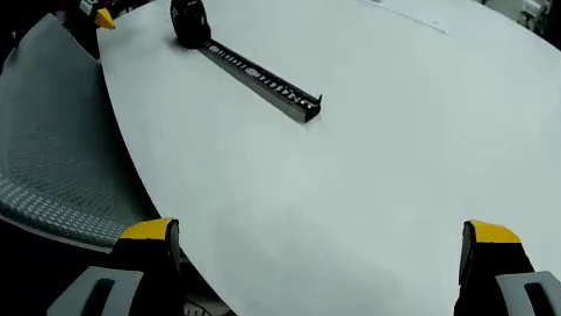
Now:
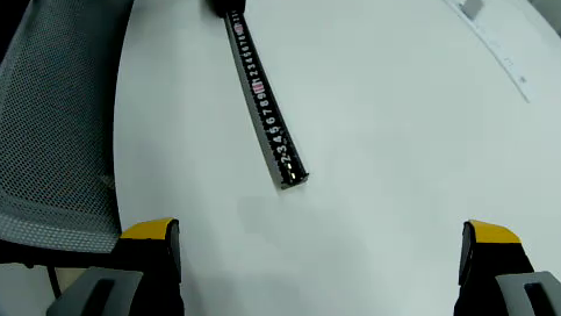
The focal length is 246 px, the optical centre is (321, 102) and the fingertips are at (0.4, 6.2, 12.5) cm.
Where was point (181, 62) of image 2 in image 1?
[174, 82]
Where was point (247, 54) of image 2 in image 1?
[231, 58]
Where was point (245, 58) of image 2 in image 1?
[231, 61]
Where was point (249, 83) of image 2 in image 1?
[243, 71]
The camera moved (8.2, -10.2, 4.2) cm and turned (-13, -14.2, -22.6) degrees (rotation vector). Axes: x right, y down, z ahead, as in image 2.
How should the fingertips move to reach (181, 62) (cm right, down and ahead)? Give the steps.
In image 1: (174, 82)
Lens distortion: noticeable, but triangulation still works here
Corrected for the turn = (174, 82) rotated by (13, 14.2, 22.6) degrees = (268, -13)
Parallax in x = 268 - 181 = 87 px
Pixels from centre = 268 - 321 = -53 px
Depth = (focal length * move right - pixels from centre * move ahead) / parallax = (246 * 8.2 - (-53) * 4.2) / 87 = (2017.2 - (-222.6)) / 87 = 2239.8 / 87 = 25.7 cm
Right of the camera ~ -16.7 cm
Down from the camera ~ -4.8 cm
Offset = (right, down, depth) - fingertips = (-16.7, -4.8, 25.7) - (0.4, 6.2, 12.5) = (-17.1, -11.0, 13.2) cm
Between the fingers? no
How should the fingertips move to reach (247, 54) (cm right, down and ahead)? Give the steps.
In image 1: (231, 58)
Lens distortion: small
Corrected for the turn = (231, 58) rotated by (13, 14.2, 22.6) degrees = (325, -19)
Parallax in x = 325 - 247 = 78 px
Pixels from centre = 325 - 321 = 4 px
Depth = (focal length * move right - pixels from centre * move ahead) / parallax = (246 * 8.2 - 4 * 4.2) / 78 = (2017.2 - 16.8) / 78 = 2000.4 / 78 = 25.6 cm
Right of the camera ~ -8.0 cm
Down from the camera ~ -5.3 cm
Offset = (right, down, depth) - fingertips = (-8.0, -5.3, 25.6) - (0.4, 6.2, 12.5) = (-8.4, -11.5, 13.1) cm
Between the fingers? no
